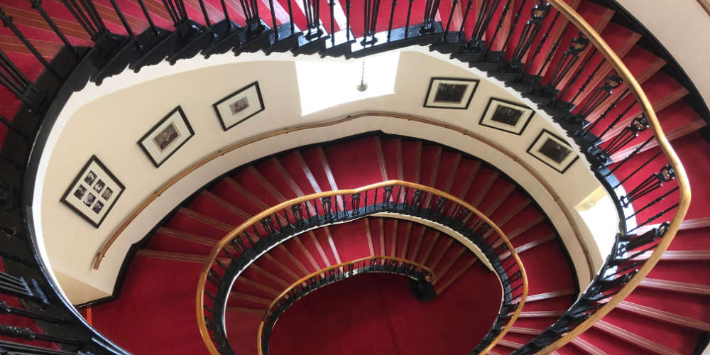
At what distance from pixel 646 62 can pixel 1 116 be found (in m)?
7.17

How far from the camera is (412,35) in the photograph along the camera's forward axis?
4445mm

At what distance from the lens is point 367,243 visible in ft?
25.7

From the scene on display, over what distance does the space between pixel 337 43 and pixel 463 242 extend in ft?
19.0

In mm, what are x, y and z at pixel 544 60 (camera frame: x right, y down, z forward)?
(2388, -1469, 4801)

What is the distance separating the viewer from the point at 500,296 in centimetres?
834

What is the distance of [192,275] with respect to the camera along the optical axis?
20.2 ft

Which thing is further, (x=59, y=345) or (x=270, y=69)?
(x=270, y=69)

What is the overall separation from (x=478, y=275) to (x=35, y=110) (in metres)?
8.29

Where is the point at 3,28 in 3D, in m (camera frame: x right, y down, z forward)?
(-3.05, -1.30, 3.31)

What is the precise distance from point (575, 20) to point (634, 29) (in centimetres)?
253

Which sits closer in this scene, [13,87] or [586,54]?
[13,87]

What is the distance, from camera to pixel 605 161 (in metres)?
4.88

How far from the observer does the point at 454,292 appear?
8703 mm

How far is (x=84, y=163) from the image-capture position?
4738 millimetres

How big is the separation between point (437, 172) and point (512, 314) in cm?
319

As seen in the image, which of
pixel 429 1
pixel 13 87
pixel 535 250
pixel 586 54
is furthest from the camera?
pixel 535 250

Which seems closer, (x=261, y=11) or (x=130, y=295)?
(x=261, y=11)

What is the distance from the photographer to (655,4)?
16.7 feet

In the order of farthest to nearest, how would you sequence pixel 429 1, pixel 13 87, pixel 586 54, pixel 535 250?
1. pixel 535 250
2. pixel 586 54
3. pixel 429 1
4. pixel 13 87

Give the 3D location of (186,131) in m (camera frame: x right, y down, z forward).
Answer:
(-2.65, -0.72, 6.00)

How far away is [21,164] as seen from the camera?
2.74 m

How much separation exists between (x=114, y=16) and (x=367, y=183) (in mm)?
5118
